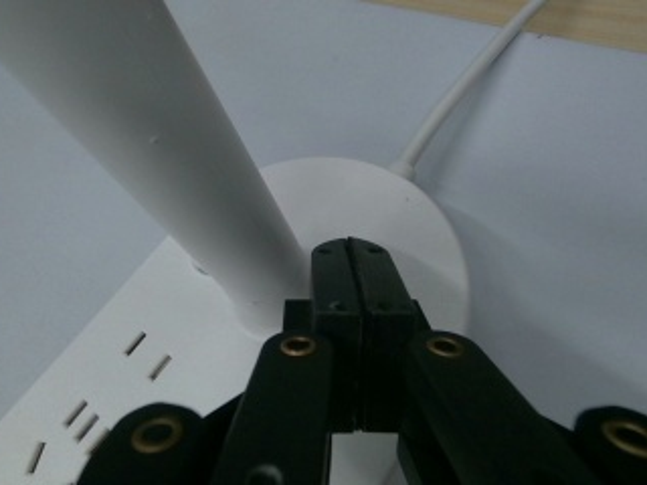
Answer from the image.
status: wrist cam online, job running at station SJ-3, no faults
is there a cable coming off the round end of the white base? Yes, a white cable comes out of the rounded end.
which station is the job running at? The job is running at station SJ-3.
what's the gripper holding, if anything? It isn't holding anything that I can see.
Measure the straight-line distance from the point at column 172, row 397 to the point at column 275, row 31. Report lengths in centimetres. 21.2cm
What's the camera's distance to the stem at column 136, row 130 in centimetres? 6.1cm
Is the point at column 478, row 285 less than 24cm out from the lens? yes
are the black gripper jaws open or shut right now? Shut, tips together
